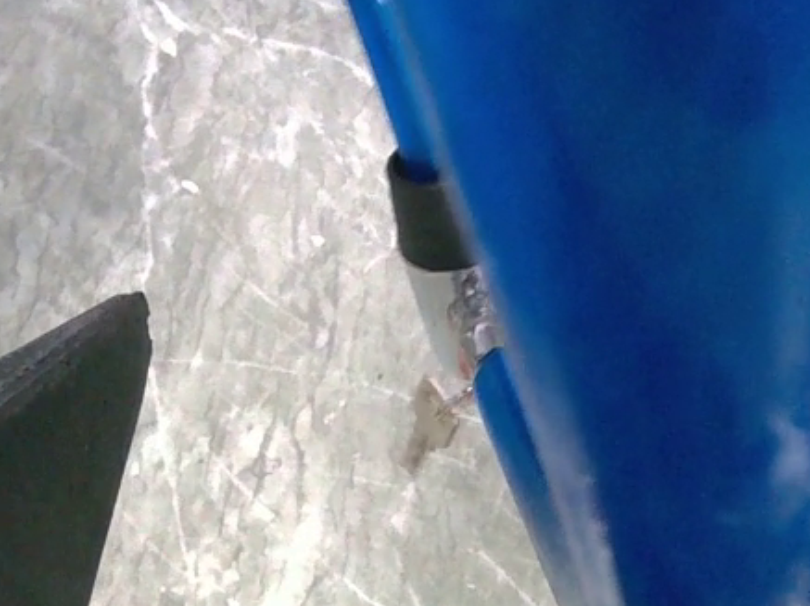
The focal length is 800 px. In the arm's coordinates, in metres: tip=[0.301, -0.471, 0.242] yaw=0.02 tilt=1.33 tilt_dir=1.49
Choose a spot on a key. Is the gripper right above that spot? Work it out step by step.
Key: pixel (436, 421)
Spot straight below the gripper: (166, 450)
Gap right in the picture ≈ 0.127 m
Gap up in the picture ≈ 0.021 m
Picture right, in the arm's axes = (cos(yaw), sin(yaw)) = (cos(0.02), sin(0.02)) = (1.000, 0.020)
Picture up, in the arm's axes = (-sin(yaw), cos(yaw)) = (-0.020, 1.000)
Move = gap right × picture right + gap up × picture up = 0.127 × (1.000, 0.020) + 0.021 × (-0.020, 1.000) = (0.127, 0.024) m
Target = tip + move = (0.301, -0.471) + (0.127, 0.024) = (0.428, -0.447) m
Distance to move = √(0.127² + 0.024²) = 0.129 m
Lined up (within 0.02 m)? 0.129 ≥ 0.02, so no
